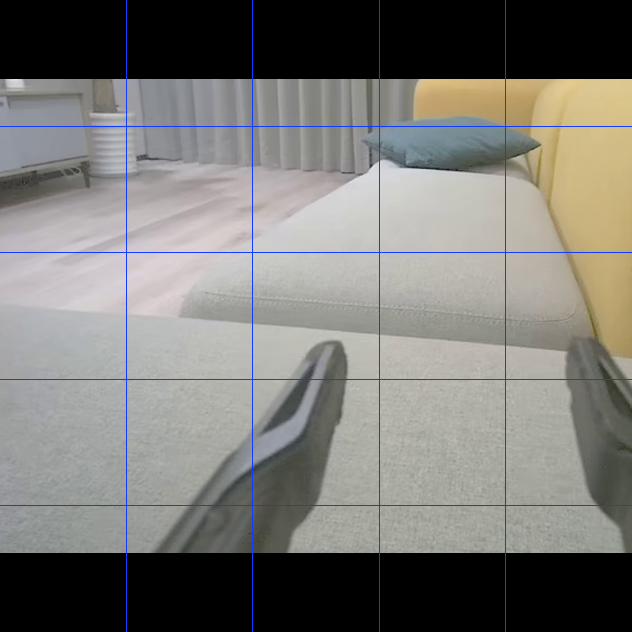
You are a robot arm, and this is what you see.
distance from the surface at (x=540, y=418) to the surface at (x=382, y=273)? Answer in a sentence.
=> The surface at (x=382, y=273) lies at a distance from the surface at (x=540, y=418) of about 1.4 feet.
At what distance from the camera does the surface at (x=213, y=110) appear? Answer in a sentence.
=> Seen from the camera, the surface at (x=213, y=110) lies at a depth of 13.5 feet.
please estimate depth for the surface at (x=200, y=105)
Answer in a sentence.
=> By my estimate, the surface at (x=200, y=105) is 13.5 feet from the camera.
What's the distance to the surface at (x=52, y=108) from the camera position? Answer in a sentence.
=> The z-distance from the camera to the surface at (x=52, y=108) is 9.8 feet.
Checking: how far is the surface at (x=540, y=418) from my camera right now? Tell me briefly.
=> The depth of the surface at (x=540, y=418) is 1.2 feet.
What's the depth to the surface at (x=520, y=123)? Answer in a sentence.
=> The distance from the camera to the surface at (x=520, y=123) is 8.6 feet.
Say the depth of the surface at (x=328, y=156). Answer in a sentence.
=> From the lens, the surface at (x=328, y=156) is about 12.9 feet away.
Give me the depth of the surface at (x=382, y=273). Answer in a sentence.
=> The distance from the camera to the surface at (x=382, y=273) is 2.5 feet.
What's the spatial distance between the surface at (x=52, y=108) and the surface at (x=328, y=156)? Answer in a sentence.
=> The estimated distance from the surface at (x=328, y=156) to the surface at (x=52, y=108) is 5.4 feet.
